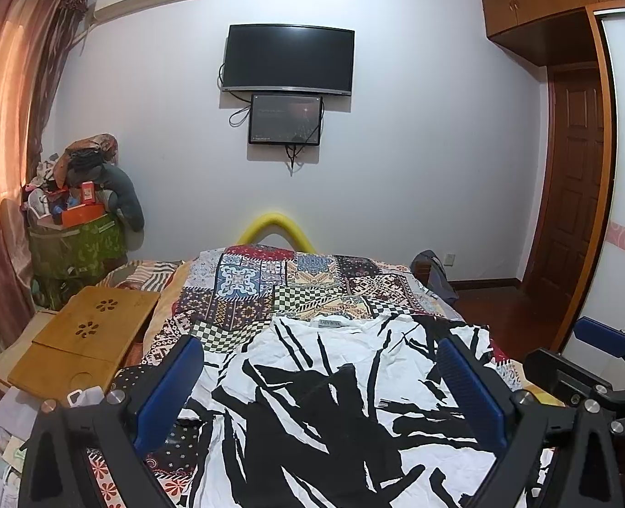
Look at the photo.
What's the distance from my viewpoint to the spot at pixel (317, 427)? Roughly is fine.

About 30 centimeters.

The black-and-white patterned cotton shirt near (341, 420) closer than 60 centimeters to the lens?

yes

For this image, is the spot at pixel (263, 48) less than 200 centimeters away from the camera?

yes

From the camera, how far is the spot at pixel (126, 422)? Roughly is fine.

Depth: 6 centimeters.

